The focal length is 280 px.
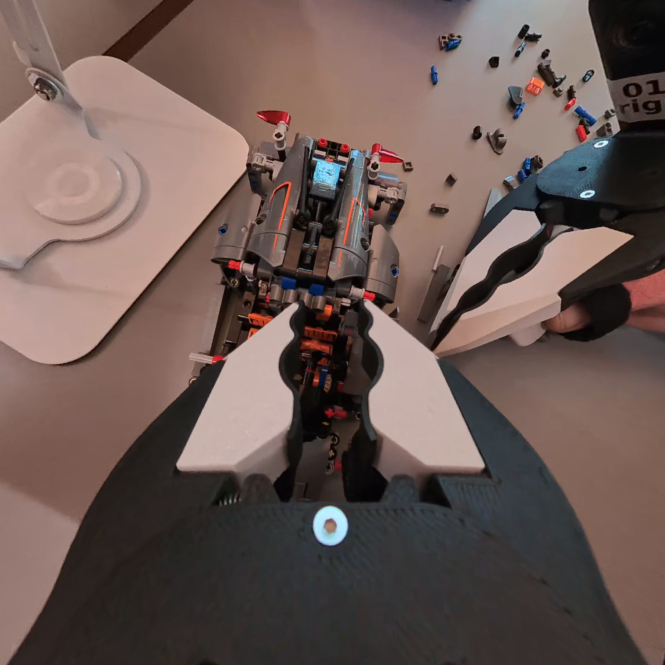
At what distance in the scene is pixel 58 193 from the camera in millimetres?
199

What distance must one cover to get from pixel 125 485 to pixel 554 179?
0.237 m

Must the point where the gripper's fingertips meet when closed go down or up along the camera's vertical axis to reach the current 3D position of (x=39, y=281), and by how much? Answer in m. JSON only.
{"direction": "up", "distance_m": 0.020}

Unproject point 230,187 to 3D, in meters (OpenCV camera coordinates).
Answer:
(-0.082, -0.117, 0.225)

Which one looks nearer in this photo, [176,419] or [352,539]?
[352,539]

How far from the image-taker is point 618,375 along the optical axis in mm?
229

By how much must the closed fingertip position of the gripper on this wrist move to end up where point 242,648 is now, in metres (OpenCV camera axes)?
(-0.012, 0.058, -0.114)

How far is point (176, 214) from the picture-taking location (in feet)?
0.703

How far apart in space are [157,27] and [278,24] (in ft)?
0.356

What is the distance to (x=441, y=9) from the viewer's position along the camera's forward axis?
29.4 centimetres

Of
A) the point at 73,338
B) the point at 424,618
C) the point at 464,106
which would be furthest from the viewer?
the point at 464,106

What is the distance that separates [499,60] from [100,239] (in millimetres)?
410

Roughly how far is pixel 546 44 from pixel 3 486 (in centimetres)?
60.3

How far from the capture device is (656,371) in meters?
0.234

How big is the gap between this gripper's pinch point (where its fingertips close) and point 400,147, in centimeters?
19.4

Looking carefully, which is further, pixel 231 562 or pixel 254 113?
pixel 254 113

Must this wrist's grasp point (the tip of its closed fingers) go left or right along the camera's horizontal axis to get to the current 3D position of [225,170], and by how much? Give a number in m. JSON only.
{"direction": "left", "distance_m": 0.087}

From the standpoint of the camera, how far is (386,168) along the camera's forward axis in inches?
9.73

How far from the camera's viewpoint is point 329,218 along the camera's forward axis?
0.160 meters

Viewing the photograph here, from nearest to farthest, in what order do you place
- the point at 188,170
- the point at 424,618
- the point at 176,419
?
the point at 424,618 < the point at 176,419 < the point at 188,170

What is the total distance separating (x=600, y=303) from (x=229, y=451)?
0.604ft

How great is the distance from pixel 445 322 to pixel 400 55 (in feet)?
0.957

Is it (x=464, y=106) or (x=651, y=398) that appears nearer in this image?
(x=651, y=398)

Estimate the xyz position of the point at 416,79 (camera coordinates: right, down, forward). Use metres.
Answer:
(0.082, -0.246, 0.271)

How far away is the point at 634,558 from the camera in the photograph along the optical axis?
0.200 metres

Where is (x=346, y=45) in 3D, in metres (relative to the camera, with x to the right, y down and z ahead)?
(0.014, -0.279, 0.271)

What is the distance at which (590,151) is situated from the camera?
0.160 metres
